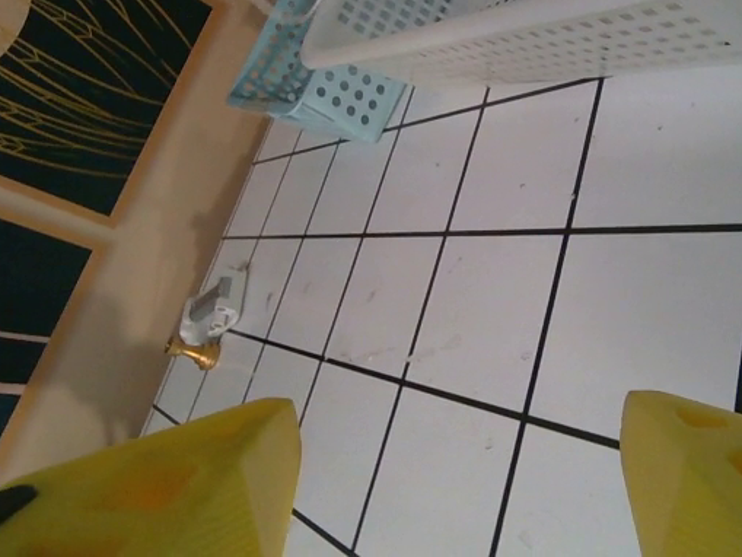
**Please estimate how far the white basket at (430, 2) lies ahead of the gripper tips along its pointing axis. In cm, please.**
43.1 centimeters.

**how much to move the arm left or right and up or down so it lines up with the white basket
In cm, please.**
1.5 centimeters left, 1.7 centimeters up.

